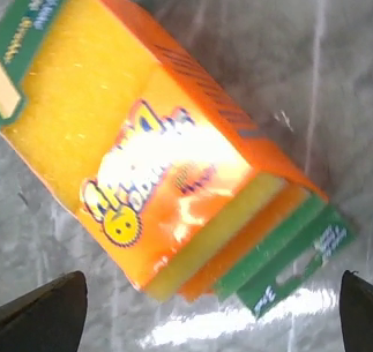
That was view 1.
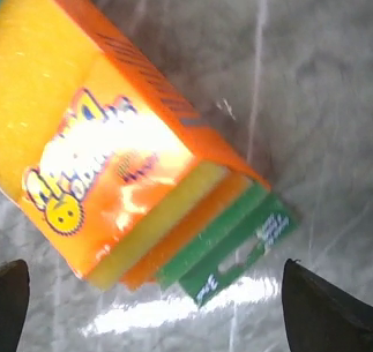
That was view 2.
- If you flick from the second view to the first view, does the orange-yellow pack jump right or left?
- right
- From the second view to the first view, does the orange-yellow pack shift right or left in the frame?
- right
